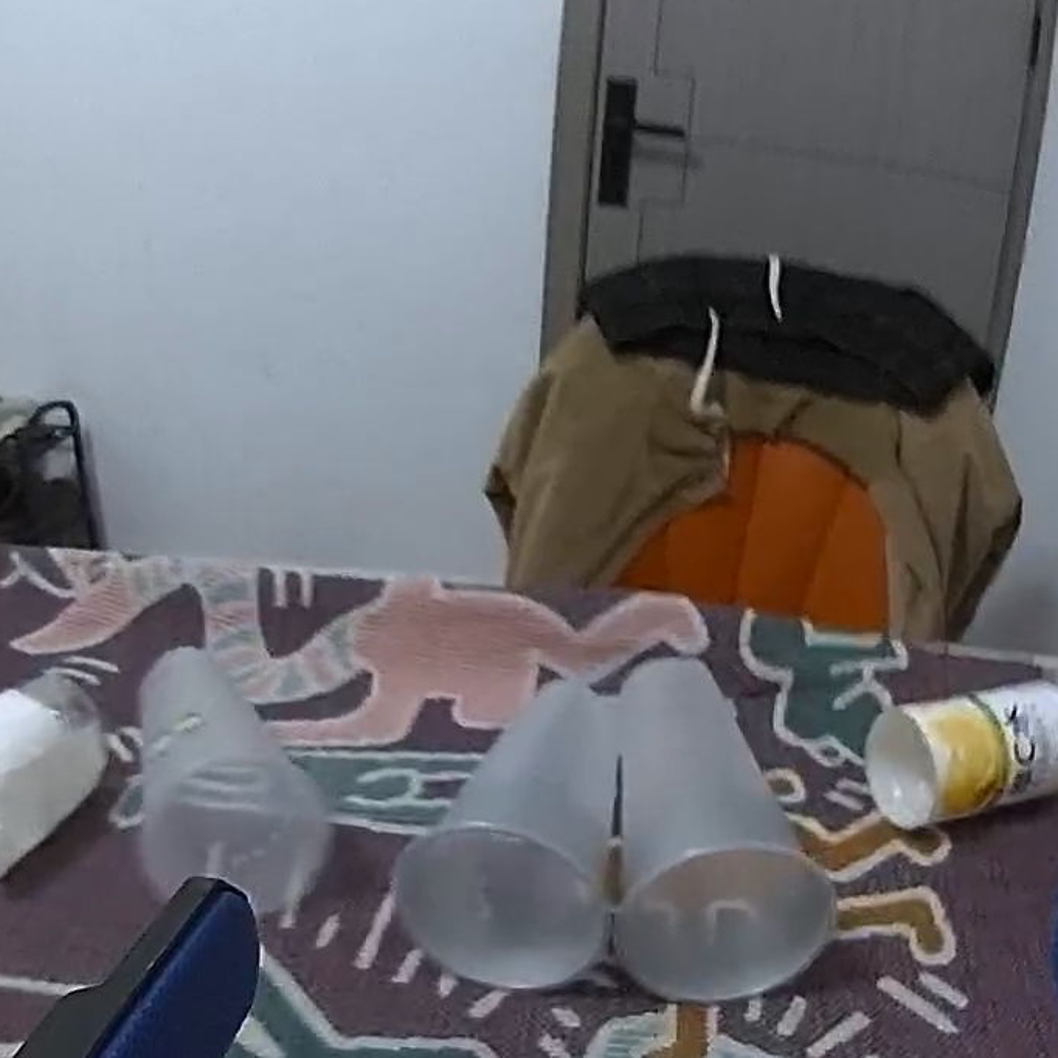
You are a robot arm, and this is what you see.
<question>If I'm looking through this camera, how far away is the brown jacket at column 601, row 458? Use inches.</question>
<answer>43.6 in</answer>
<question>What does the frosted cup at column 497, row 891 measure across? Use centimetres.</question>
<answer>7.3 cm</answer>
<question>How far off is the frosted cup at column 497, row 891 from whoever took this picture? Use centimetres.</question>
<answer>35.2 cm</answer>
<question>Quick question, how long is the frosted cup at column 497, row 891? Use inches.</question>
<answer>4.4 in</answer>
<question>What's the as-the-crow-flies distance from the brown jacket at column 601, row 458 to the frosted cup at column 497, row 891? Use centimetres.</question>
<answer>80.8 cm</answer>
